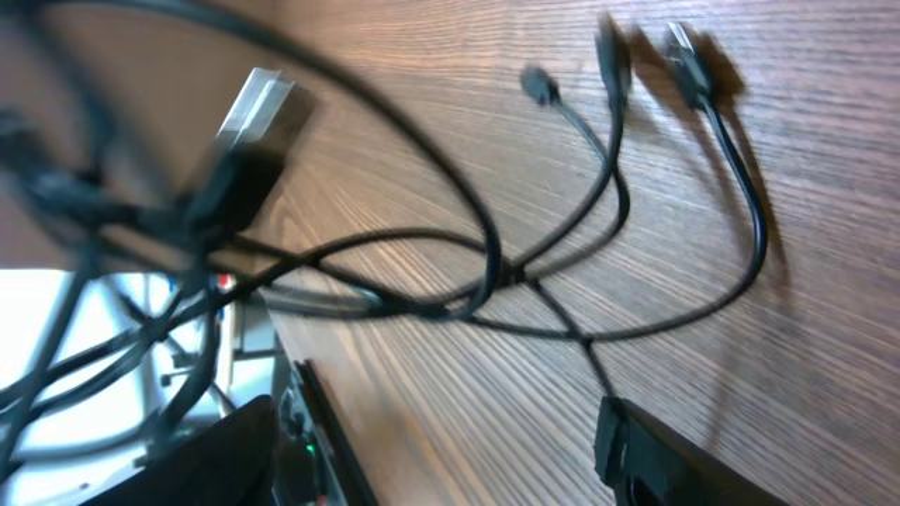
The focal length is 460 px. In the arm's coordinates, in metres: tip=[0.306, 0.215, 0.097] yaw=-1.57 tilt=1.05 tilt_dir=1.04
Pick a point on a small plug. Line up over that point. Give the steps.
Small plug: pixel (613, 55)
Where the gripper would land: (712, 359)
Error right in the image: about -0.034 m
Error up in the image: about 0.117 m
Image right, in the arm's axes = (cos(yaw), sin(yaw)) = (cos(-1.57), sin(-1.57)) = (0.001, -1.000)
Image up, in the arm's axes = (-sin(yaw), cos(yaw)) = (1.000, 0.001)
Move = error right * image right + error up * image up = -0.034 * (0.001, -1.000) + 0.117 * (1.000, 0.001) = (0.117, 0.034) m
New position = tip + move = (0.306, 0.215) + (0.117, 0.034) = (0.423, 0.249) m
Length of the move = sqrt(0.117^2 + 0.034^2) = 0.122 m
Lined up before moving (within 0.02 m)? 0.122 >= 0.02, so no
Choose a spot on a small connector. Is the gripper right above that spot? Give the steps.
Small connector: pixel (689, 69)
Where the gripper would land: (712, 359)
Error right in the image: about -0.004 m
Error up in the image: about 0.101 m
Image right, in the arm's axes = (cos(yaw), sin(yaw)) = (cos(-1.57), sin(-1.57)) = (0.001, -1.000)
Image up, in the arm's axes = (-sin(yaw), cos(yaw)) = (1.000, 0.001)
Move = error right * image right + error up * image up = -0.004 * (0.001, -1.000) + 0.101 * (1.000, 0.001) = (0.101, 0.004) m
New position = tip + move = (0.306, 0.215) + (0.101, 0.004) = (0.407, 0.219) m
Length of the move = sqrt(0.101^2 + 0.004^2) = 0.101 m
Lined up (within 0.02 m)? 0.101 >= 0.02, so no
